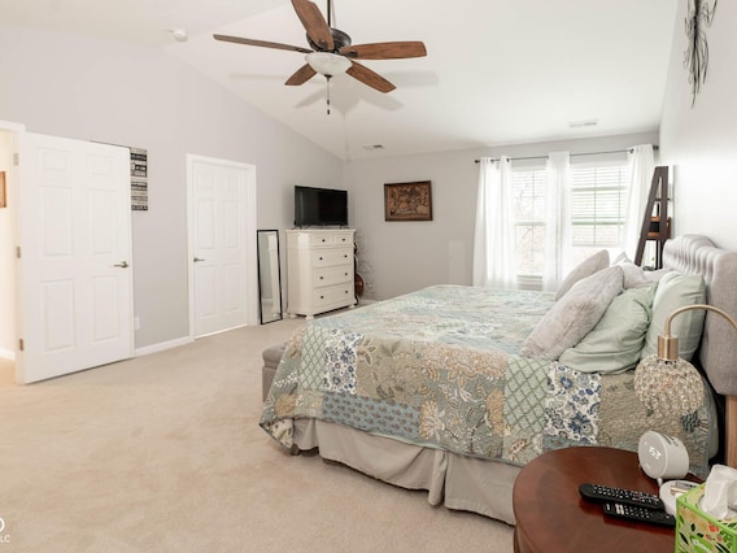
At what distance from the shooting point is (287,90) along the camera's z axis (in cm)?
523

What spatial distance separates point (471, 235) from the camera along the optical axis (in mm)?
6461

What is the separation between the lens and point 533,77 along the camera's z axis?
14.8 feet

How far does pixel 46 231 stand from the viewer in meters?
3.76

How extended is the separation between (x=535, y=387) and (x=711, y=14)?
1863mm

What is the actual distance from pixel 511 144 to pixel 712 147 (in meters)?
4.22

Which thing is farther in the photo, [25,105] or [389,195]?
[389,195]

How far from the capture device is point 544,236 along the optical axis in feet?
19.5

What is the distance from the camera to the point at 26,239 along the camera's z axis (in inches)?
143

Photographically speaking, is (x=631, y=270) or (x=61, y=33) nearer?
(x=631, y=270)

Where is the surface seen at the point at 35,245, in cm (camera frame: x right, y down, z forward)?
(-265, -24, 369)

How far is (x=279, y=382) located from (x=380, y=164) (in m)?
5.19

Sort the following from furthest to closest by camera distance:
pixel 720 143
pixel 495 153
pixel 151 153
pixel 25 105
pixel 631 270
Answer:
pixel 495 153, pixel 151 153, pixel 25 105, pixel 631 270, pixel 720 143

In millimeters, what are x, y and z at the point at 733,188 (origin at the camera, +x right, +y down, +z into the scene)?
(1335, -320, 1704)

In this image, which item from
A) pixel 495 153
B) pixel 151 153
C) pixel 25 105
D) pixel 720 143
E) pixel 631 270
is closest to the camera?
pixel 720 143

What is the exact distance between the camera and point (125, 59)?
427 centimetres

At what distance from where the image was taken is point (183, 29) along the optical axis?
161 inches

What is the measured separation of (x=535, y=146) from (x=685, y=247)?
4113mm

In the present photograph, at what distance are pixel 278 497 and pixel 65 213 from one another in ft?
10.4

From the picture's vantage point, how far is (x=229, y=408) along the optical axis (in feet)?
10.3

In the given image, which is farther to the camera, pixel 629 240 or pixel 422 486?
pixel 629 240

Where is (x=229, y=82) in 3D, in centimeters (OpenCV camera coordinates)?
(-157, -219, 523)

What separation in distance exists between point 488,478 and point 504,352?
521 millimetres
